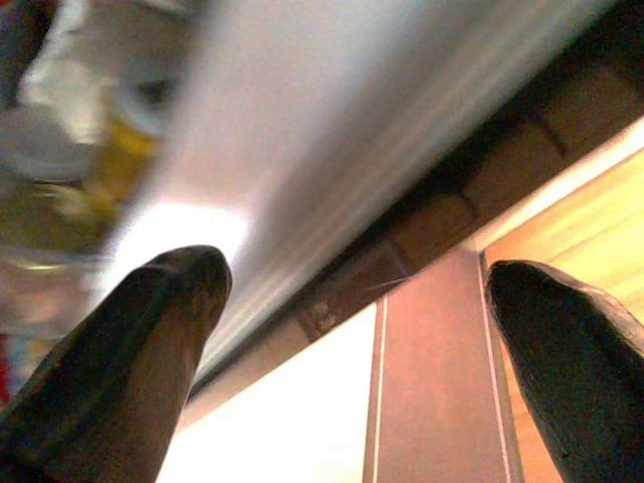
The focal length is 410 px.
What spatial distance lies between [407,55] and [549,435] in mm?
81

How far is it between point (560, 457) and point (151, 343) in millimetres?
75

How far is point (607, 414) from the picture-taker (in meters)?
0.063

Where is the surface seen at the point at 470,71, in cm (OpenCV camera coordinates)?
(3.2, -3.5, 8.6)

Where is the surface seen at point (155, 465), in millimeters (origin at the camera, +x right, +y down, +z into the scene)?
(-27, 37, 66)

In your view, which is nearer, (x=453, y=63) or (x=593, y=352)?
(x=593, y=352)

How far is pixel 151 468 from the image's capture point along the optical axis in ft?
0.212

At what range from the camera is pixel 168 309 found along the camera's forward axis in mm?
73

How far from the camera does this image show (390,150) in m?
0.097

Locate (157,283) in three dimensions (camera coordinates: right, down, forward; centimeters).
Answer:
(-2.7, 0.8, 6.6)

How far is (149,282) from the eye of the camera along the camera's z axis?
2.57 inches

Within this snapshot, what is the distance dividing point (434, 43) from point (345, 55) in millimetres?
23

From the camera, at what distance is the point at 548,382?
76 mm

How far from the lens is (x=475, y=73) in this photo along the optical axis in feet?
0.285

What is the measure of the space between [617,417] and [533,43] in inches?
2.72

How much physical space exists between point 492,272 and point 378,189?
35 mm

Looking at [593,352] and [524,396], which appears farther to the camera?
[524,396]

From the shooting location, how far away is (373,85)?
94 millimetres

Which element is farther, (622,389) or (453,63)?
(453,63)

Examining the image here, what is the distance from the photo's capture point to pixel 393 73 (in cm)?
9.1

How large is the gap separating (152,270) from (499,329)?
0.256ft
